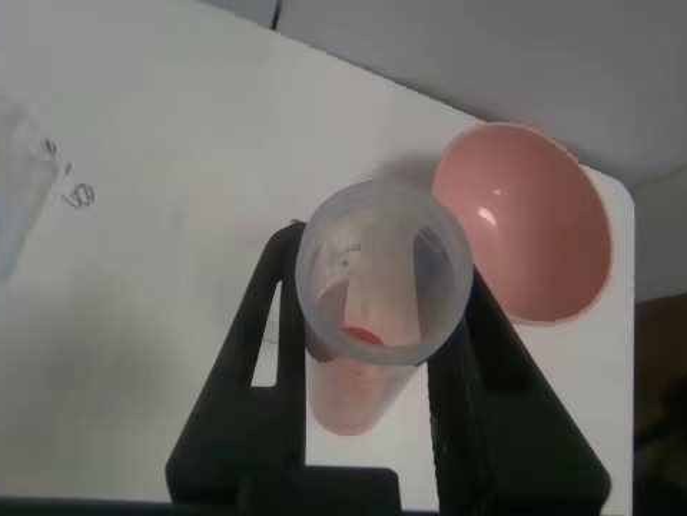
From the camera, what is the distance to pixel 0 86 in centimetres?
30.4

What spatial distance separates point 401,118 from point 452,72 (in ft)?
0.182

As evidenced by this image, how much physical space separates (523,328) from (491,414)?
1.120 feet

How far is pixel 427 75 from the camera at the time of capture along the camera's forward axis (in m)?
0.403

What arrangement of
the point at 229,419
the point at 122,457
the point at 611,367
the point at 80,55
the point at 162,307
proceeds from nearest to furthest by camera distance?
the point at 229,419, the point at 122,457, the point at 162,307, the point at 80,55, the point at 611,367

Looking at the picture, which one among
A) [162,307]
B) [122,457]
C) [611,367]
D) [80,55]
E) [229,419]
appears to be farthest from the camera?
[611,367]

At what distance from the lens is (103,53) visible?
0.334 meters

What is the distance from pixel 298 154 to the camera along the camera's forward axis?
36.4 centimetres

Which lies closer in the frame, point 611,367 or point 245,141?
point 245,141

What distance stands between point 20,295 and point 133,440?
0.369ft

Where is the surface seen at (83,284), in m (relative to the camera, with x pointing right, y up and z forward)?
(-0.165, -0.017, 0.287)

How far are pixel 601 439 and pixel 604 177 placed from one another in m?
0.250

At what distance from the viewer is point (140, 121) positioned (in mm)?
329

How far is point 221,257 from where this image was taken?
0.321m

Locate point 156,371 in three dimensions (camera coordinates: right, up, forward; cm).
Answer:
(-11.8, -7.2, 28.8)

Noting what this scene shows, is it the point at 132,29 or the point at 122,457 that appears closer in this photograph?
the point at 122,457

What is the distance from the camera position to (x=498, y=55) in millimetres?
371

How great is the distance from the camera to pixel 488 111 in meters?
0.431

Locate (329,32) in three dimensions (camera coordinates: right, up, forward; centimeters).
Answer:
(-1.1, 18.4, 37.9)

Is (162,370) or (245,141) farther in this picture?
(245,141)

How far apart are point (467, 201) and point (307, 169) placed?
0.132m

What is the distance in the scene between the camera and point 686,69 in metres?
0.354

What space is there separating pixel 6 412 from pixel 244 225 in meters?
0.183
